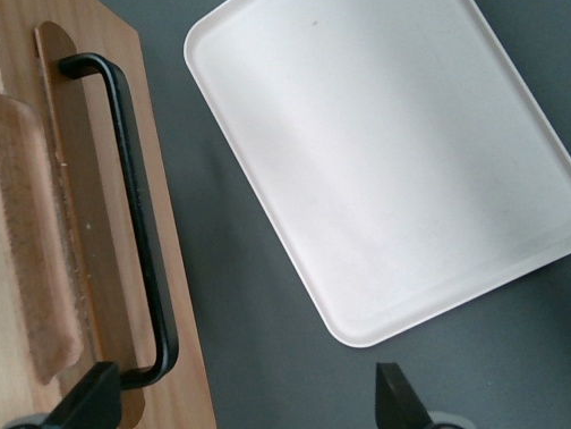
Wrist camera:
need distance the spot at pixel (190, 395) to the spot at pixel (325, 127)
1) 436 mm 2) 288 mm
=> 2) 288 mm
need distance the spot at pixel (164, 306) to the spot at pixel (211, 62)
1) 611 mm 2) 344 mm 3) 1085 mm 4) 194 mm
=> 2) 344 mm
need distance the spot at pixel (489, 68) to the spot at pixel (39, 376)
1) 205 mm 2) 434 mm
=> 2) 434 mm
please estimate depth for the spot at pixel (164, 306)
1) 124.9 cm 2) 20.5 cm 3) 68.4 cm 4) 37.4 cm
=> 2) 20.5 cm
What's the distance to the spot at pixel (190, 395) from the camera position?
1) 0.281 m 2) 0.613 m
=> 1) 0.281 m
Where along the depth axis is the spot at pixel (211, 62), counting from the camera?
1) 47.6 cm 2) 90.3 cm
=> 1) 47.6 cm
